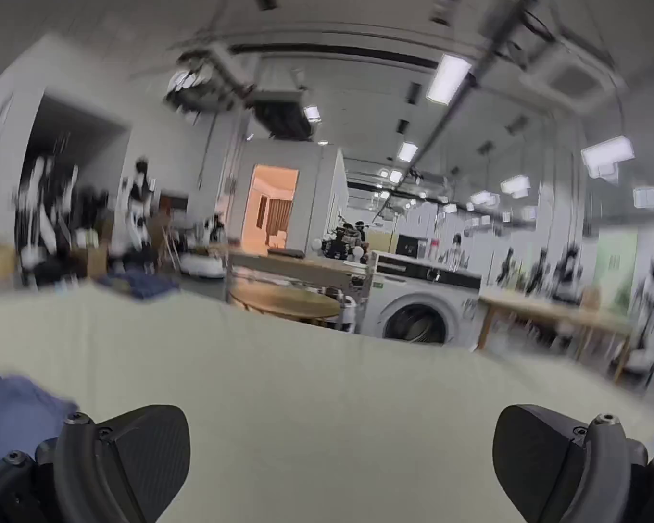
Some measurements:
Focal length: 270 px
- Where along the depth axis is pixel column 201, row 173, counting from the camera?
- Approximately 554.1 cm
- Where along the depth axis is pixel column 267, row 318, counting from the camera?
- Approximately 90.7 cm
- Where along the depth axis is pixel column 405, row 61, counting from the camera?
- Approximately 320.8 cm
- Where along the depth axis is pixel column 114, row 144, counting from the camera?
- Approximately 359.4 cm
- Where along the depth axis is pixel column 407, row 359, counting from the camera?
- Approximately 74.7 cm
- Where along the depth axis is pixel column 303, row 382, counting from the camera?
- Approximately 51.6 cm
